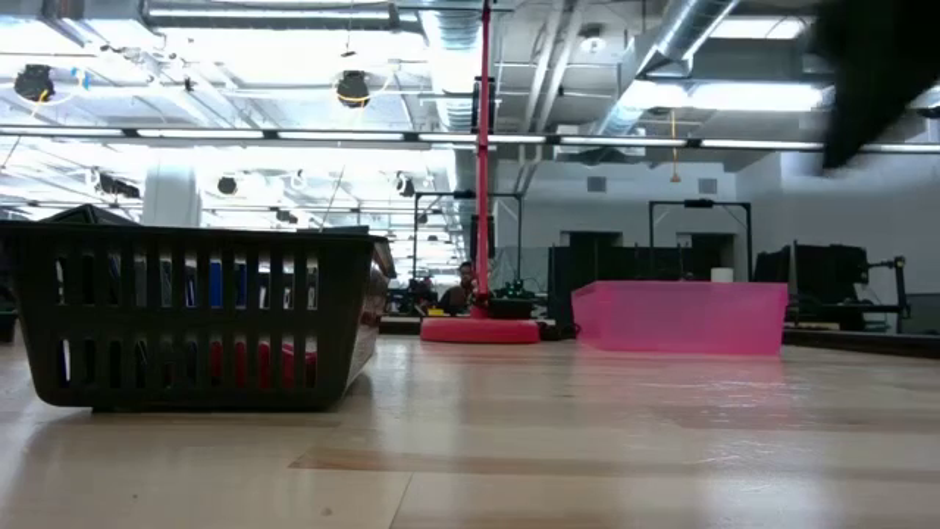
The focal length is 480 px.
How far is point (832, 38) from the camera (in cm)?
23.1
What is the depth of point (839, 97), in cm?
19.3
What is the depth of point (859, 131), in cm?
19.0
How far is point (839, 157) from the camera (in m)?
0.196
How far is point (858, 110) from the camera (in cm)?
18.8
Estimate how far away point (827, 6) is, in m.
0.252
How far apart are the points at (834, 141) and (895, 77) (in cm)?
2.8
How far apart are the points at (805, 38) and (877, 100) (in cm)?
8.8
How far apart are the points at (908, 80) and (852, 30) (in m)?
0.069
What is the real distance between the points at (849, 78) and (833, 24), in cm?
6.9
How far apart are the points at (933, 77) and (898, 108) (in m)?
0.013
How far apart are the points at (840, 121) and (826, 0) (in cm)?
11.2
